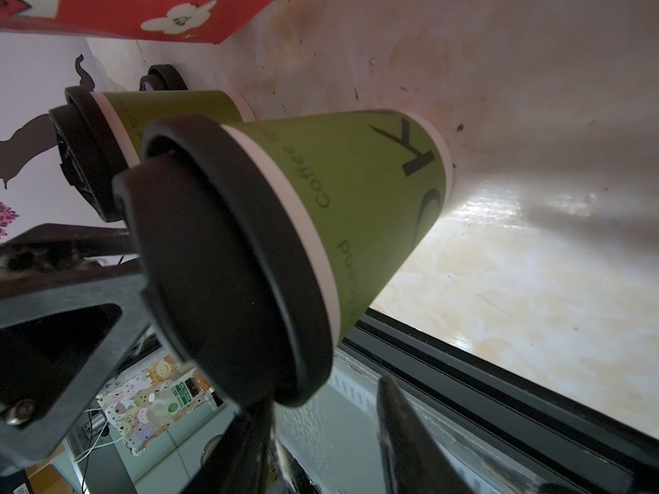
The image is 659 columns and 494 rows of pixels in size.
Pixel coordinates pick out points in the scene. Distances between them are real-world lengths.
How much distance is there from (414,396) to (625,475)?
11.5 centimetres

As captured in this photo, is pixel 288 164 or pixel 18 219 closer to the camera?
pixel 288 164

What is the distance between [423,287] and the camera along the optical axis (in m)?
0.175

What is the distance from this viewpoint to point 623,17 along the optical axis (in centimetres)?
8.0

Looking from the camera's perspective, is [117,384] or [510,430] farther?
[117,384]

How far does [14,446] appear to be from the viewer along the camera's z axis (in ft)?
0.324

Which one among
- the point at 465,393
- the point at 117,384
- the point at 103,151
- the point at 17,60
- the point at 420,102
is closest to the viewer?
the point at 420,102

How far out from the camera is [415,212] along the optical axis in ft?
0.336

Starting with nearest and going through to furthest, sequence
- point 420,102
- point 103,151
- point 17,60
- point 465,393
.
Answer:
point 420,102 → point 103,151 → point 465,393 → point 17,60

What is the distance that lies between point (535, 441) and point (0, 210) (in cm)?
84.8

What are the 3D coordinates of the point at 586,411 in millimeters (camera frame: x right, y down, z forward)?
(122, 72, 137)

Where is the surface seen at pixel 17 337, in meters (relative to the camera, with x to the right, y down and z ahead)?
(-0.116, 0.031, 0.101)

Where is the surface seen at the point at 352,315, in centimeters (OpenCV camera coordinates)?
(0.6, 1.8, 8.0)

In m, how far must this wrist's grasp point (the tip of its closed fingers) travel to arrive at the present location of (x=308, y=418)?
0.404

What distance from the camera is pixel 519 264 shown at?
12.9 centimetres

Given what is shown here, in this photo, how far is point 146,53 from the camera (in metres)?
0.326

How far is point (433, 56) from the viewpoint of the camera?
11.7 cm

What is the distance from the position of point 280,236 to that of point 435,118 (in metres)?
0.104

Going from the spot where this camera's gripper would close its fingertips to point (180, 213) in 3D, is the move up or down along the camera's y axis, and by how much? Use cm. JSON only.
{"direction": "up", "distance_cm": 5.3}

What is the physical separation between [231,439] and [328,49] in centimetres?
17.0

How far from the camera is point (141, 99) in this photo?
0.174 metres

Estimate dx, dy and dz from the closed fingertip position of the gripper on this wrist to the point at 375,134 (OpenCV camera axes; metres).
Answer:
(0.019, -0.084, 0.001)

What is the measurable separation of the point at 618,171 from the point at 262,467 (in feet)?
0.474

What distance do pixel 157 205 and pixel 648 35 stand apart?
0.138m

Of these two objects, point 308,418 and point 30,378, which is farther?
point 308,418

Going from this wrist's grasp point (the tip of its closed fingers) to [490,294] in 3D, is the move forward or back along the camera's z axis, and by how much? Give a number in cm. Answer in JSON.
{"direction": "forward", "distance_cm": 4.9}

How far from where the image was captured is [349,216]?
0.076m
